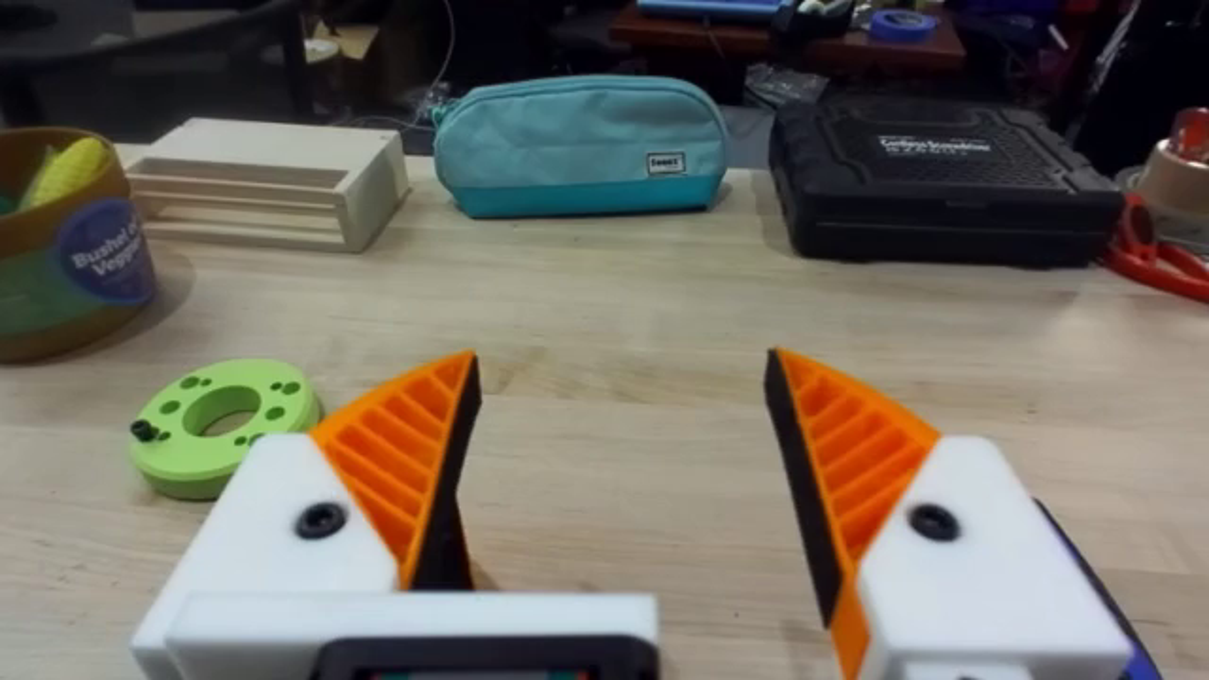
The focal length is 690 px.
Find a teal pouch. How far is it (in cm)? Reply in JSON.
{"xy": [575, 140], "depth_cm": 54.7}
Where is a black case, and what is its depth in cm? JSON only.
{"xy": [945, 170], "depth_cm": 50.6}
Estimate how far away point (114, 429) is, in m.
0.383
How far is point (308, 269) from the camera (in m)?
0.507
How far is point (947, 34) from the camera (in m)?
1.326
